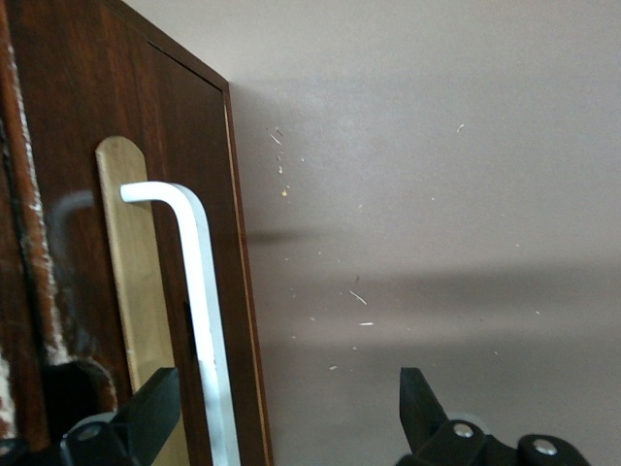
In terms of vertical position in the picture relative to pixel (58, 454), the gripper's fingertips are further up.
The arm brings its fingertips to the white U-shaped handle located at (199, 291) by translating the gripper 1.4 inches to the left, 1.6 inches up and 0.3 inches back.
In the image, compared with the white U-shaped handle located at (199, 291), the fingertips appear lower.
